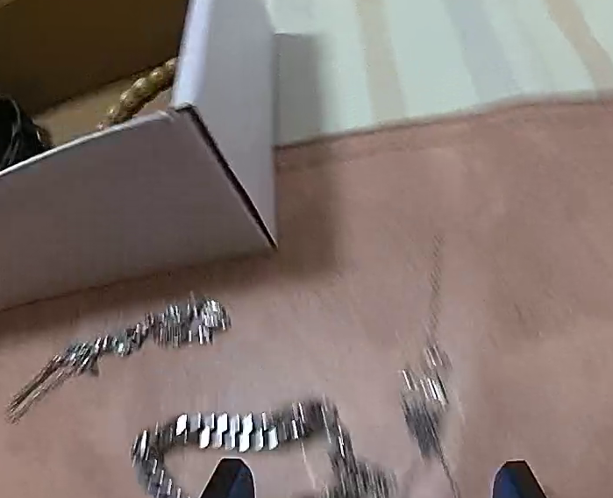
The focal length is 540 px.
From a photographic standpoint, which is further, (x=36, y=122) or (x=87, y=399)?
(x=36, y=122)

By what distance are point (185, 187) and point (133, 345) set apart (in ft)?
0.203

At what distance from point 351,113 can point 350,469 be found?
0.127m

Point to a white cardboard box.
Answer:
(70, 230)

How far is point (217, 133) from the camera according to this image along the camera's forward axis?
0.439 ft

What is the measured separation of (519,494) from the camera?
87 mm

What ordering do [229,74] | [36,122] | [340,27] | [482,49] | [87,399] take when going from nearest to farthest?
[229,74] < [87,399] < [482,49] < [340,27] < [36,122]

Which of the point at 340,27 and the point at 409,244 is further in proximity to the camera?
the point at 340,27

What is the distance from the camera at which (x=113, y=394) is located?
16.9cm

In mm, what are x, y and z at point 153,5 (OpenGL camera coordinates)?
(-69, 108, -215)

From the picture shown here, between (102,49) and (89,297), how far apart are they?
12.0 centimetres

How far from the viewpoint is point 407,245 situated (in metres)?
0.167

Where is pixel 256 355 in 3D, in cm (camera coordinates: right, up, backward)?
(-1.5, -3.2, -16.2)

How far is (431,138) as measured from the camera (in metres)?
0.184

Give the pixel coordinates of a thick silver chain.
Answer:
(245, 440)

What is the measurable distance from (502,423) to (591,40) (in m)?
0.161

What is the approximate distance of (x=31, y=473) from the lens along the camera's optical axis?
0.535 feet

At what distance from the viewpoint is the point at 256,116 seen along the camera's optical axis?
0.576 ft

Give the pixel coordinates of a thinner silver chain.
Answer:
[131,344]

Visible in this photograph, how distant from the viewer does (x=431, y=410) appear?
14.1cm
